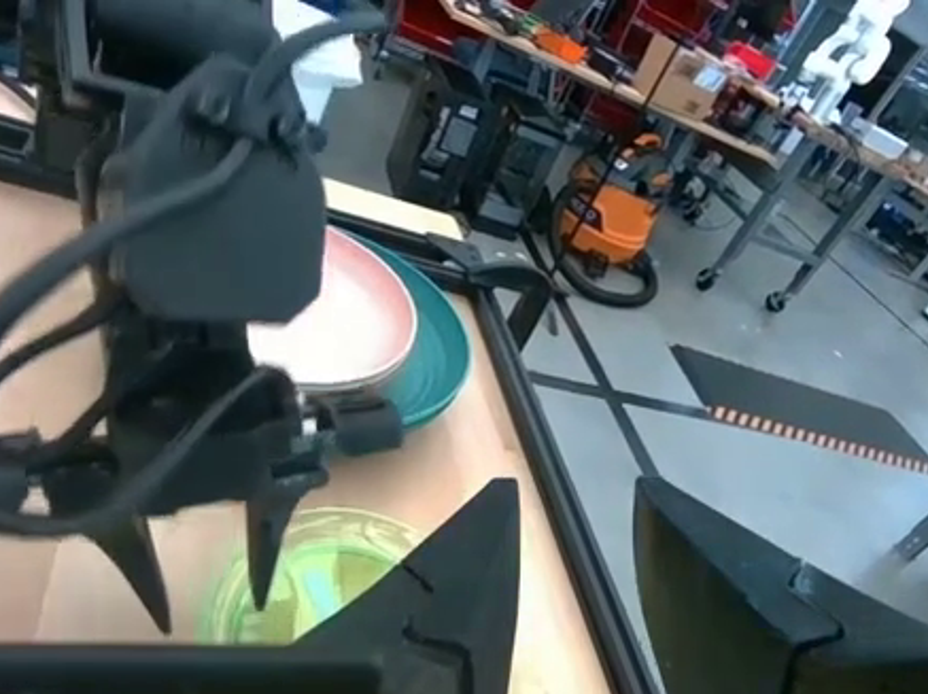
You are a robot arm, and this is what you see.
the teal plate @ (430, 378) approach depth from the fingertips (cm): 39
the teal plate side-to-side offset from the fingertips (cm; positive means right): -7
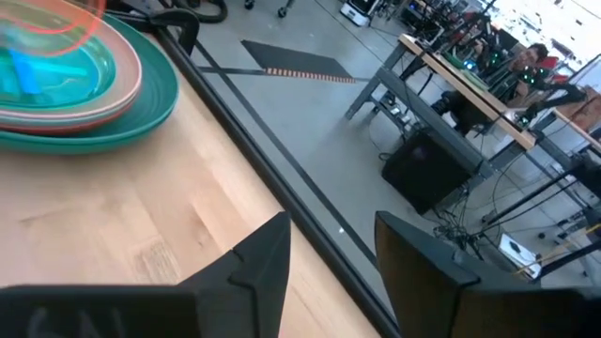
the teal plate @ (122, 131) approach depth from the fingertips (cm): 22
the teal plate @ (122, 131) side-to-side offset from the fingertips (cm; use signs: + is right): -20
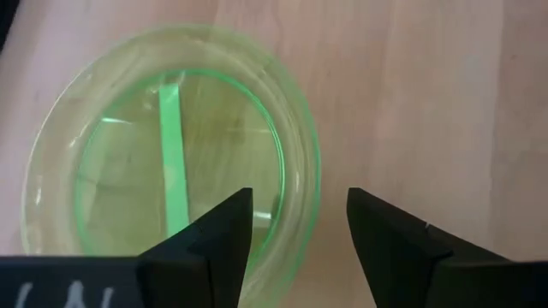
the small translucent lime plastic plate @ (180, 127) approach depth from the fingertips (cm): 5
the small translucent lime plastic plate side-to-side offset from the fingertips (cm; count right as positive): -6
